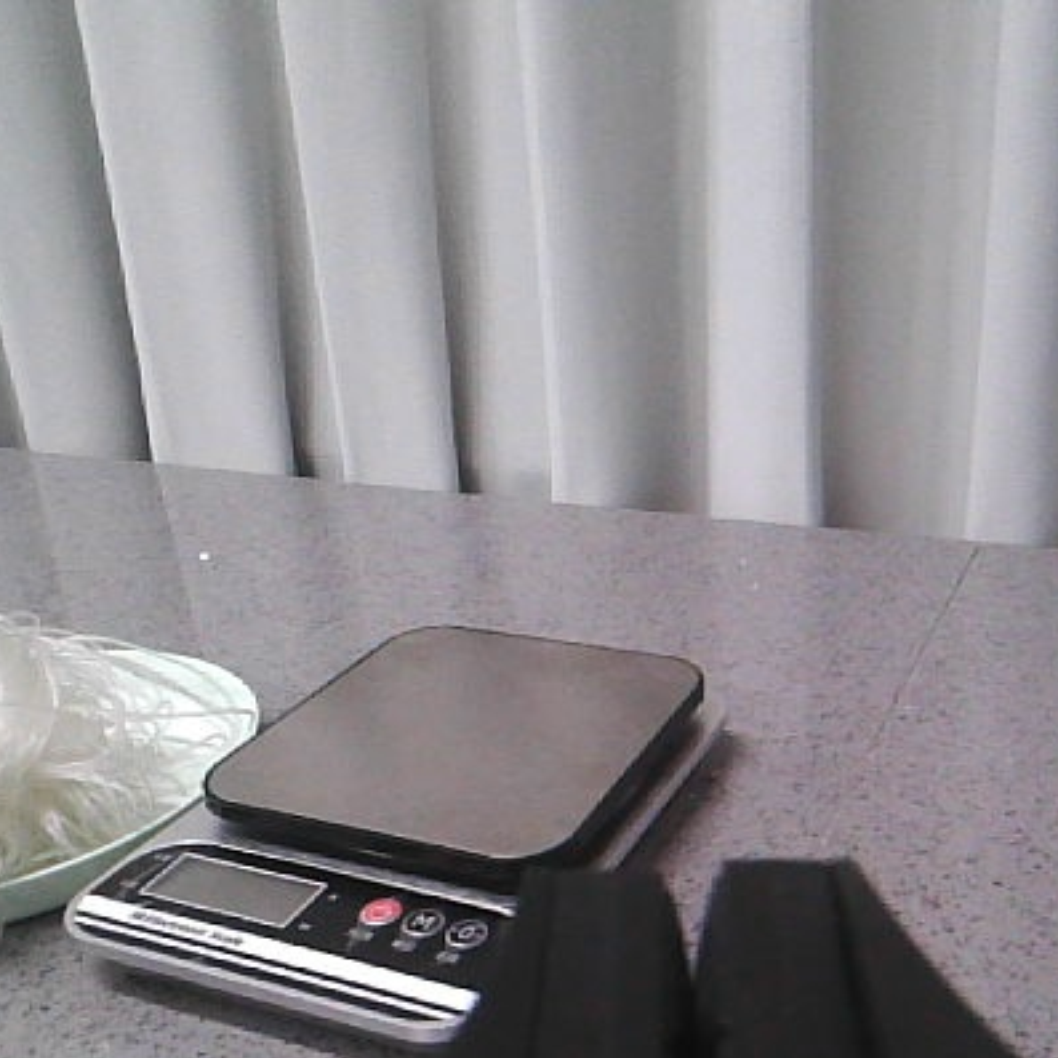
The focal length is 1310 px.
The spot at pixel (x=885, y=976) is 19 centimeters above the table.
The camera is 25 centimeters above the table.
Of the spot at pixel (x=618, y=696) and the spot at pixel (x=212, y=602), the spot at pixel (x=212, y=602) is lower.
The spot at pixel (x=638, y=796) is 2 centimeters above the table.
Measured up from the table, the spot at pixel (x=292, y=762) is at 4 centimeters.
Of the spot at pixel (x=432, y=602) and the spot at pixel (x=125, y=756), the spot at pixel (x=125, y=756) is higher.
